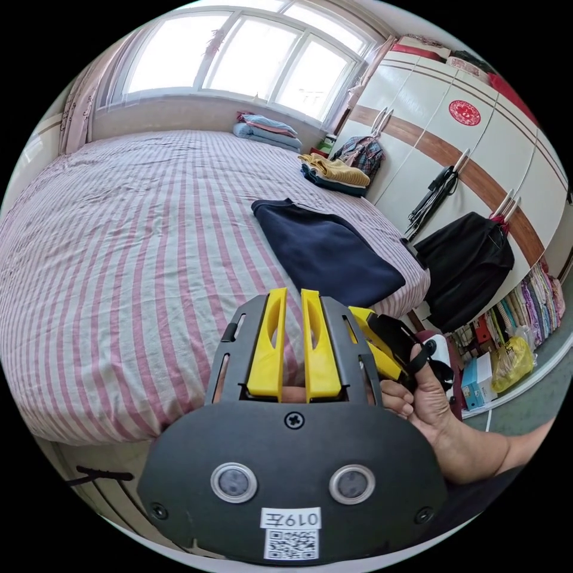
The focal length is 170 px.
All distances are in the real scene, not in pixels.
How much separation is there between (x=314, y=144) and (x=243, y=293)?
2.759m

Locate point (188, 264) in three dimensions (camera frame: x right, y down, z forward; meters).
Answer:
(-0.172, -0.044, 0.256)

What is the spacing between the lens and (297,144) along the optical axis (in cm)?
140.0

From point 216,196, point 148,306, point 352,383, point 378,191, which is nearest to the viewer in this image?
point 352,383

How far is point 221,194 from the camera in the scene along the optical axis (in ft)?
1.379

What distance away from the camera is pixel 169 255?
25.3cm

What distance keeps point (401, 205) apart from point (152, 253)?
1.949 metres

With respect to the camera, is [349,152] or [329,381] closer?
[329,381]

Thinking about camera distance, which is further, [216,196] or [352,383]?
[216,196]

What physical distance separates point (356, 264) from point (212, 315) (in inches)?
12.60

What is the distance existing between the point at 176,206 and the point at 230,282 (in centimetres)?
28.0

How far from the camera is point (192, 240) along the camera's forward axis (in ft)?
0.953

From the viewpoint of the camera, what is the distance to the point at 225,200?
407 mm

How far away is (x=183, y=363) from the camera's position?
172 millimetres

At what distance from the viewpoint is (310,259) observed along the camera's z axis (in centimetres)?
32.3

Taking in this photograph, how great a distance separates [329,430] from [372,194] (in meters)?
2.124

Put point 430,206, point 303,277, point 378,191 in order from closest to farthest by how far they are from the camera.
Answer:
point 303,277, point 430,206, point 378,191

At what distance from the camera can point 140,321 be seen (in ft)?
0.570

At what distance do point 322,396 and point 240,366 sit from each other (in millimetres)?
38

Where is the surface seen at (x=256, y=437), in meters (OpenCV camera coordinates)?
(-0.010, 0.047, 0.040)

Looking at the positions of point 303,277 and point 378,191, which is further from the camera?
point 378,191

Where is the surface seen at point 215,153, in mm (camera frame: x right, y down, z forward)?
(-397, -742, 678)

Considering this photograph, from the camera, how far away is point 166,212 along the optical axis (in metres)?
0.312
